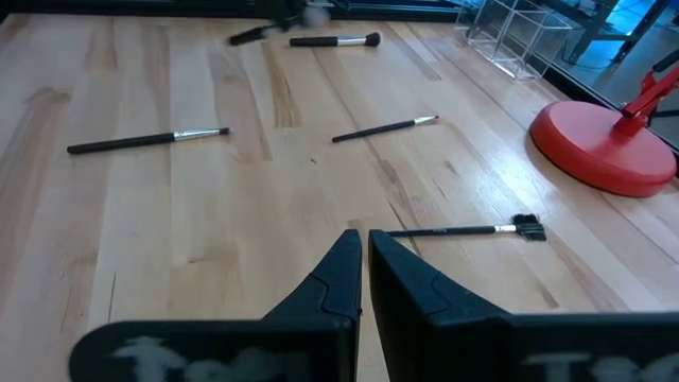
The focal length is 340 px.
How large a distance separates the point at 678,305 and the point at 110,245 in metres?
0.43

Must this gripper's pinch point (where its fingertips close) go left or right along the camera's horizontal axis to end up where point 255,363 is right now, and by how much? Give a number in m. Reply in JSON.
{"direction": "left", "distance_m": 0.019}

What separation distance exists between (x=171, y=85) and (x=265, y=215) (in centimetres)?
21.1

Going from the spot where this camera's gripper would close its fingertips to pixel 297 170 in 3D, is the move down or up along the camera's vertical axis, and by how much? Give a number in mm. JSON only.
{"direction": "up", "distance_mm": 34}

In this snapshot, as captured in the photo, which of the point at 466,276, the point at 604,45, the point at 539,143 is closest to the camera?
the point at 466,276

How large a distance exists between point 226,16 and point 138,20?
0.394 ft

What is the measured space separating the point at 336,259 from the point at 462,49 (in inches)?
22.75

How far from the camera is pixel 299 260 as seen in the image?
0.25 meters

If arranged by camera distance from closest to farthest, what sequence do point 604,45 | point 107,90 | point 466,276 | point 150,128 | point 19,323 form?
point 19,323
point 466,276
point 150,128
point 107,90
point 604,45

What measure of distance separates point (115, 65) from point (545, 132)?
0.49 m

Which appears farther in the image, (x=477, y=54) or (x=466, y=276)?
(x=477, y=54)

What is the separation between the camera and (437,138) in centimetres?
37.8

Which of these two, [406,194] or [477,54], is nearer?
[406,194]

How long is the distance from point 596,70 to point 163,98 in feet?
11.39

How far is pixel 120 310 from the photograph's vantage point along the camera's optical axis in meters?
0.21

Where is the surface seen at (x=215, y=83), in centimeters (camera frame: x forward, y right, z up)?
(39.2, -13.8, 11.9)

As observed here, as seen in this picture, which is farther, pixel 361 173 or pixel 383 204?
pixel 361 173

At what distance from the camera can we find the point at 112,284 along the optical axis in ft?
0.71

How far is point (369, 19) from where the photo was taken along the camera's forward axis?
59.4cm

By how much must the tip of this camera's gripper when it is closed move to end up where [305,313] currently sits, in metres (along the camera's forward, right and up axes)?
(-0.050, -0.016, -0.003)

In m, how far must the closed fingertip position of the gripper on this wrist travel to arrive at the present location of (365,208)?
0.18

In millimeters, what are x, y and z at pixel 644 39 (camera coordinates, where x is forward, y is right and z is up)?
(3525, 3165, 1520)

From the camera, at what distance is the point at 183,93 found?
36.8cm

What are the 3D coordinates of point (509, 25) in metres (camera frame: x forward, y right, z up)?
(0.533, 0.268, 0.251)

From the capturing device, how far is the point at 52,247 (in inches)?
8.94

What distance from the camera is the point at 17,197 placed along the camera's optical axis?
250 millimetres

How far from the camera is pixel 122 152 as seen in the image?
0.30 m
